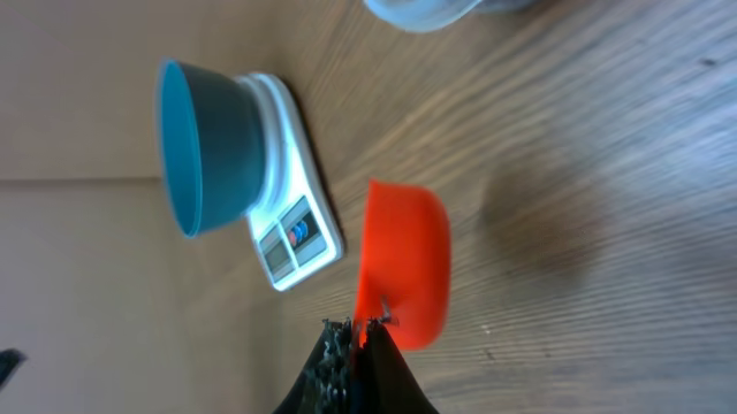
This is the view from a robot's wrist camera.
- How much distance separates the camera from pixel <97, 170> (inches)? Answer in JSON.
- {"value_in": 36.3}
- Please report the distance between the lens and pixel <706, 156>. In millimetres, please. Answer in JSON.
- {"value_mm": 132}
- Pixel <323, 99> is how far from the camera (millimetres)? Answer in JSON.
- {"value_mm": 330}
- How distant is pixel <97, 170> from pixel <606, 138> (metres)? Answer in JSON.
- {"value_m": 1.087}
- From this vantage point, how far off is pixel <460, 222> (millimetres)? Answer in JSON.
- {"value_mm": 224}
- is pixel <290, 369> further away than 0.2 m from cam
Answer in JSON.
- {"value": true}
